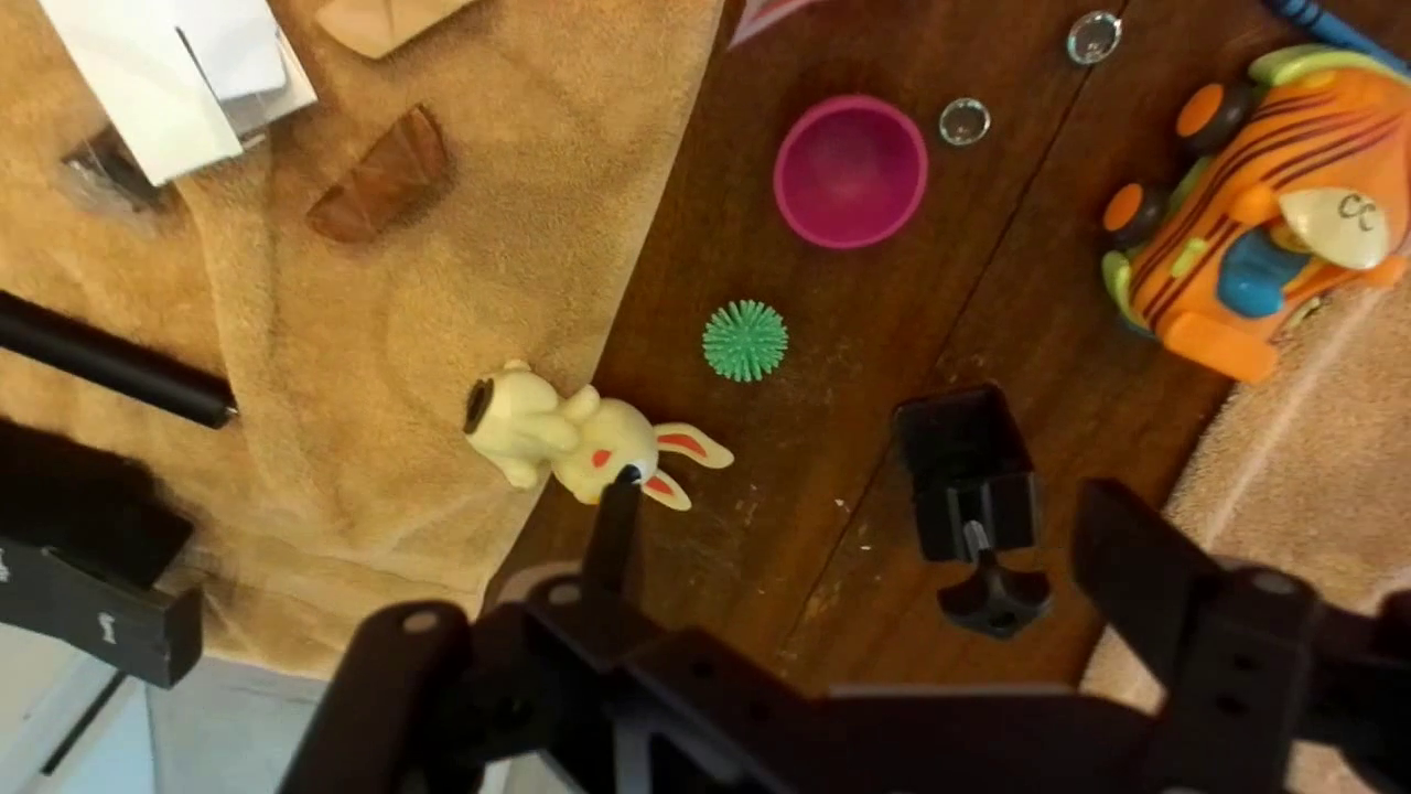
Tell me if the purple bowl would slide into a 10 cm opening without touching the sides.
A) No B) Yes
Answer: B
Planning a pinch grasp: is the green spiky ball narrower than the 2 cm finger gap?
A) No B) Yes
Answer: A
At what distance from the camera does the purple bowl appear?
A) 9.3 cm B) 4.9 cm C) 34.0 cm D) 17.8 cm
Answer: C
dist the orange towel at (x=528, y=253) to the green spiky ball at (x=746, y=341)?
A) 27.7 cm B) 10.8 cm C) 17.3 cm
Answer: B
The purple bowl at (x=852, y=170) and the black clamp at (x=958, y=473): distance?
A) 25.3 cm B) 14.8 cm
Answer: B
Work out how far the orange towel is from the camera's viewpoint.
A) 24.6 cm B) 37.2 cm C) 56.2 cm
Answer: B
